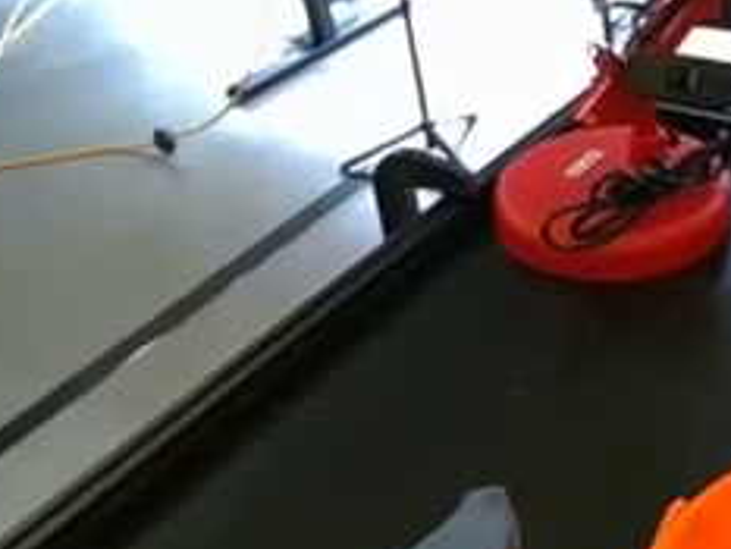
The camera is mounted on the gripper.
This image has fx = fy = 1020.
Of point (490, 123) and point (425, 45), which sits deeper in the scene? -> point (425, 45)
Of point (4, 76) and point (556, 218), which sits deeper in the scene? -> point (4, 76)
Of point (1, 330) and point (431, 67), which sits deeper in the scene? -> point (431, 67)
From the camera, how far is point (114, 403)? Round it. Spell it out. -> one hundred ninety-five centimetres
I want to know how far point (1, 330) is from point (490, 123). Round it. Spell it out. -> one hundred twenty-two centimetres
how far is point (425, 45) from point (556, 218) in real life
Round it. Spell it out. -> two hundred fifty-three centimetres
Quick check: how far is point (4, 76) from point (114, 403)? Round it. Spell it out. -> one hundred eighty-one centimetres
